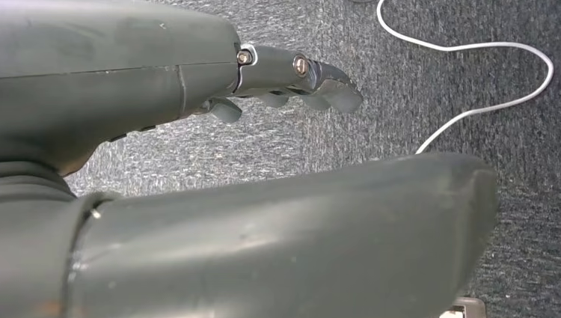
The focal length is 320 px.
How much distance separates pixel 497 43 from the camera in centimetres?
44.2

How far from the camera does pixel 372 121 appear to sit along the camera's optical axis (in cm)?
47.9

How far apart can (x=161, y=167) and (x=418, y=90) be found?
45.4 cm

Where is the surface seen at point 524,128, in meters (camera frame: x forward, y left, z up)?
(0.420, -0.311, 0.039)

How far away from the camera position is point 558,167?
40.2cm

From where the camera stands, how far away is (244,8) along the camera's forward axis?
0.61 metres

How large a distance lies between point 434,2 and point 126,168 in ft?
1.99

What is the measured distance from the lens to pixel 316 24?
54.7 centimetres

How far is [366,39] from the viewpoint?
0.51 metres

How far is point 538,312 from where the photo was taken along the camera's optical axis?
38.1 centimetres

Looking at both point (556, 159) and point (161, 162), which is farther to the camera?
point (161, 162)

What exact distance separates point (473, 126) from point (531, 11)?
17.2 centimetres

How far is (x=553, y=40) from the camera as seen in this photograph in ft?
1.40

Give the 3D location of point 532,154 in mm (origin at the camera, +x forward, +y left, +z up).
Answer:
(412, -315, 5)

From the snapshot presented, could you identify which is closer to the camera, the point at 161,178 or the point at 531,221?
the point at 531,221

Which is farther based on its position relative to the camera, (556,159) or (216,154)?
(216,154)

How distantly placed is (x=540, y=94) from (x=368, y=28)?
248 millimetres

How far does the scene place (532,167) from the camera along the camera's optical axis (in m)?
0.41

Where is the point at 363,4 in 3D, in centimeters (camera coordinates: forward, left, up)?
(52.6, -13.2, 24.8)

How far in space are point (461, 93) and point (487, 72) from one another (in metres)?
0.04

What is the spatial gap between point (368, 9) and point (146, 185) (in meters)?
0.49
